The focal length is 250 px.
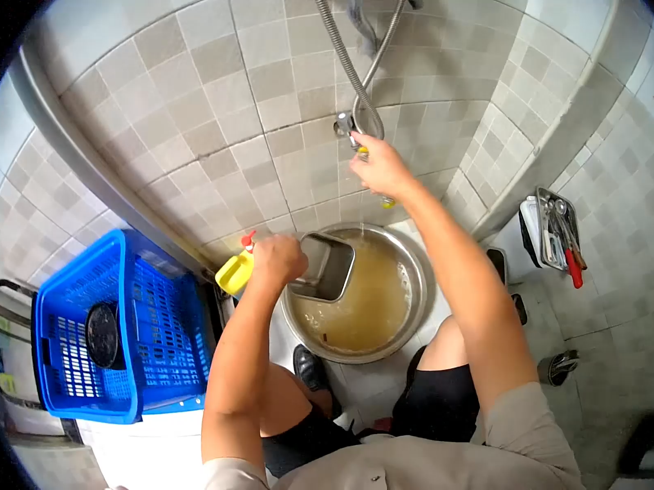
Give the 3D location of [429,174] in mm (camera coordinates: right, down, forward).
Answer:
(337, -237, 764)

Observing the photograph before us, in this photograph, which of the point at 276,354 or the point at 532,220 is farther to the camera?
the point at 276,354

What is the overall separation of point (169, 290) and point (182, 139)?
0.465 metres

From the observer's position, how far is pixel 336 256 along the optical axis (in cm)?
62.5

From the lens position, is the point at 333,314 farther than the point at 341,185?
Yes

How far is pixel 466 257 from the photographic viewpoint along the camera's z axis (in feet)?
0.945

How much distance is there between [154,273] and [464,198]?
1.051 meters

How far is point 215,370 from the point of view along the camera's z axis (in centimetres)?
30.6

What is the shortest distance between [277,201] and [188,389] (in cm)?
59.7

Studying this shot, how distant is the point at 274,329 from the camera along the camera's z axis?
2.828ft

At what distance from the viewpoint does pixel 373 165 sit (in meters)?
0.369

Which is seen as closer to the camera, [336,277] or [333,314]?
[336,277]

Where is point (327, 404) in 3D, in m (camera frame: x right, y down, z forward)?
(-0.008, 0.527, 0.712)

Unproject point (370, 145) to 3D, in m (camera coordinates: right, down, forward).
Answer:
(0.067, -0.161, 0.378)

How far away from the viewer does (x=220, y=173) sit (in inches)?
19.66

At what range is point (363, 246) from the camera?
0.864m

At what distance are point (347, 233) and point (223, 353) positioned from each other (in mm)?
628

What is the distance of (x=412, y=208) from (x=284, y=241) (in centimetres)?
22.3

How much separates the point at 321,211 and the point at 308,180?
0.507 ft

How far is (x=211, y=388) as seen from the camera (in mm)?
290

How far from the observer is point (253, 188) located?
1.934 ft
